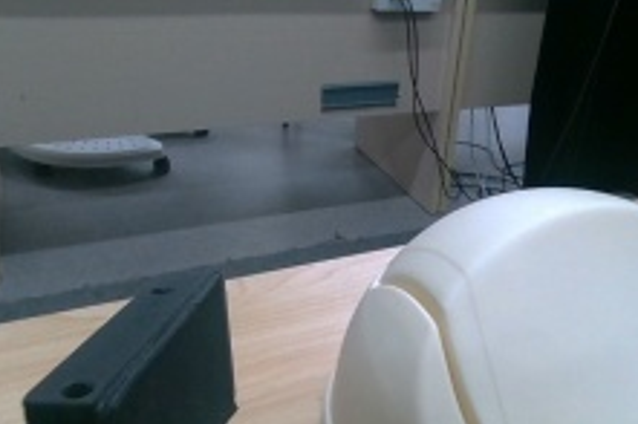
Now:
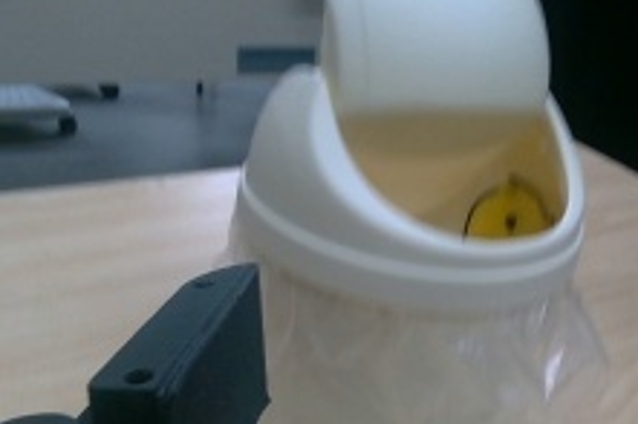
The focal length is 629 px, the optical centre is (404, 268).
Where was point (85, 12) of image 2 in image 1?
[176, 64]
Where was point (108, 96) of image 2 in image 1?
[198, 135]
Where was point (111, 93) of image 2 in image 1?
[201, 133]
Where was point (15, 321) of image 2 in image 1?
out of view
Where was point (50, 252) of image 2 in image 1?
hidden
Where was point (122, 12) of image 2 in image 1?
[211, 61]
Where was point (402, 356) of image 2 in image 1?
out of view
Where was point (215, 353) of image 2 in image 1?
on the gripper
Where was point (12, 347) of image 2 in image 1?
out of view
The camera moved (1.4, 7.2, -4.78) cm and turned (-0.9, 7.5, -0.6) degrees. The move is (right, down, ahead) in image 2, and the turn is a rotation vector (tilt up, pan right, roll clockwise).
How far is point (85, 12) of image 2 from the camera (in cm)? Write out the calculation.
Same point in image 1: (176, 64)
Lens distortion: small
Without the rotation = (176, 64) rotated by (0.9, -7.5, 0.6) degrees = (78, 38)
Shift in y = 38 − 12 = 26 px
Pixels from centre = 38 − 268 = -230 px
Depth = (focal length × move down − pixels from centre × move ahead) / shift = (629 × 7.2 − (-230) × (-4.78)) / 26 = (4528.8 − 1099.4) / 26 = 3429.4 / 26 = 131.9 cm
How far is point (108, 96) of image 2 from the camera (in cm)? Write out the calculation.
Same point in image 1: (198, 135)
Lens distortion: small
Without the rotation = (198, 135) rotated by (0.9, -7.5, 0.6) degrees = (103, 114)
Shift in y = 114 − 96 = 18 px
Pixels from centre = 114 − 268 = -154 px
Depth = (focal length × move down − pixels from centre × move ahead) / shift = (629 × 7.2 − (-154) × (-4.78)) / 18 = (4528.8 − 736.12) / 18 = 3792.68 / 18 = 210.7 cm
